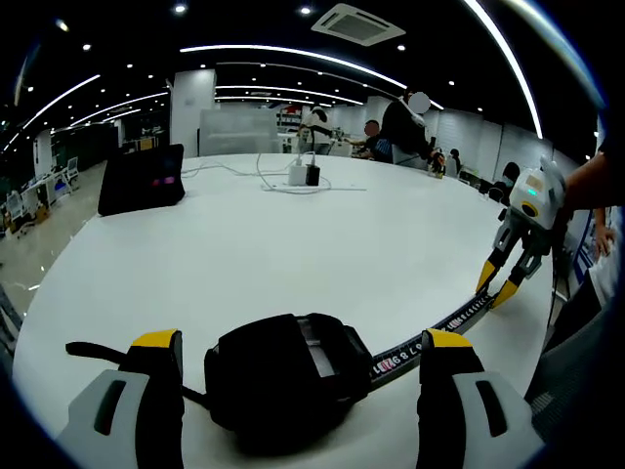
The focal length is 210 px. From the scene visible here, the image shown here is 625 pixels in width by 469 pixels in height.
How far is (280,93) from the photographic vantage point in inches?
204.30

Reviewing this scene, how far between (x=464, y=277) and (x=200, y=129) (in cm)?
124.0

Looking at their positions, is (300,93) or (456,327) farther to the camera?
(300,93)

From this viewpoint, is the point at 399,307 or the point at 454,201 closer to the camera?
the point at 399,307

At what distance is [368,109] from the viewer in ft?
18.002

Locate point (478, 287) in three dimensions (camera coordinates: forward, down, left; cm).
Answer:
(22.0, 7.3, -24.7)

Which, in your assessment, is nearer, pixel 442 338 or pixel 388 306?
pixel 442 338

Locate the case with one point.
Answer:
[278,382]

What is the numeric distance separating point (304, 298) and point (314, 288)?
0.064 feet

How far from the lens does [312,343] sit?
70mm

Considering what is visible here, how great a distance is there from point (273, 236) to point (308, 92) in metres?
6.601

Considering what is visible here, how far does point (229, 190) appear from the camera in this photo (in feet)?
1.551

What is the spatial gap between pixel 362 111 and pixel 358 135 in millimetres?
864

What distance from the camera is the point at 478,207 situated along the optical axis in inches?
28.46

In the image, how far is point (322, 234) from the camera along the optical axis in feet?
1.063

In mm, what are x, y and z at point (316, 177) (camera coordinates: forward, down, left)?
(520, -156, -20)

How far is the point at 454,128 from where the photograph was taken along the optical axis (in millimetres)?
4140

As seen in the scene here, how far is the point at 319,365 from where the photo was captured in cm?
6.3
